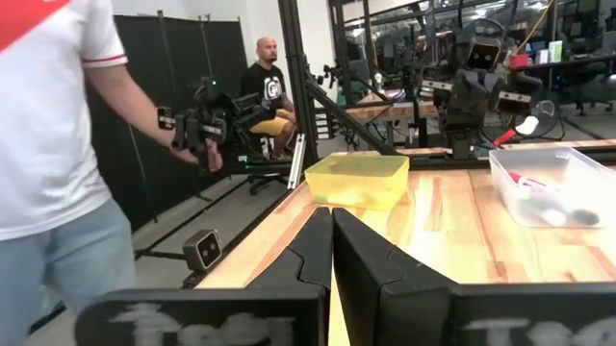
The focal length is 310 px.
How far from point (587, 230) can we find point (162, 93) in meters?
2.772

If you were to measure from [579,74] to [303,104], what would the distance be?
158.53 inches

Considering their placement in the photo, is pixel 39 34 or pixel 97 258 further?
pixel 97 258

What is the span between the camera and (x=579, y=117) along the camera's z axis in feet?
11.517

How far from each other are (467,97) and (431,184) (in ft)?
0.655

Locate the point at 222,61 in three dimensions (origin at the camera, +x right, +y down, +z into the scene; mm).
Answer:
(-864, -1153, 3191)

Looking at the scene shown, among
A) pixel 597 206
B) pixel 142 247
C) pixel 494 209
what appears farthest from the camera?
pixel 142 247

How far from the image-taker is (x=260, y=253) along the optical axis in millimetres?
488

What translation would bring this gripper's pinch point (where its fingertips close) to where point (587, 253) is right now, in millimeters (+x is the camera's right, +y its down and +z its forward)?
(328, 78, 266)

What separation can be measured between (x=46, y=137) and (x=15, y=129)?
0.129 ft

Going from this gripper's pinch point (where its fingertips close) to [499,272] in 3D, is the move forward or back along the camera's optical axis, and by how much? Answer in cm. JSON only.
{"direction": "forward", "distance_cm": 26.0}

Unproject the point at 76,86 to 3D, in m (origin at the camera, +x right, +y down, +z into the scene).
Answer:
(-0.404, -0.154, 0.542)

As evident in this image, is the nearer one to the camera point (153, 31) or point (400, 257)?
point (400, 257)

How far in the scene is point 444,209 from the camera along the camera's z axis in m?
0.537

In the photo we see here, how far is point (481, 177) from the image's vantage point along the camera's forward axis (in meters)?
0.636

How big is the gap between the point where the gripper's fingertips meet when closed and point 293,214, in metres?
0.497

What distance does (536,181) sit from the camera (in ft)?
1.857

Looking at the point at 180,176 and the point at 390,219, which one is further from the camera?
the point at 180,176

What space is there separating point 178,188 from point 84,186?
227.3 cm

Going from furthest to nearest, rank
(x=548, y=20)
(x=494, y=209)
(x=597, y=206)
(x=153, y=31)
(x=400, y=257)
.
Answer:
(x=548, y=20)
(x=153, y=31)
(x=494, y=209)
(x=597, y=206)
(x=400, y=257)

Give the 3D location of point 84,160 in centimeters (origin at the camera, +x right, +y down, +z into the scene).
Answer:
(-41.5, -2.6, 57.8)

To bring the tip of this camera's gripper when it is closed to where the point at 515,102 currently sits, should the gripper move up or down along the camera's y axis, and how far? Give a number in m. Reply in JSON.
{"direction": "up", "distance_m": 0.135}

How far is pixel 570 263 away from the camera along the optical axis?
0.364 metres

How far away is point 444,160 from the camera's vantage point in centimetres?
72.2

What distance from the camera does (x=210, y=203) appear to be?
2.808 m

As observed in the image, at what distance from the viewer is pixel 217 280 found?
439 mm

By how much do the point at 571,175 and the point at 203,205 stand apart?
2.644 metres
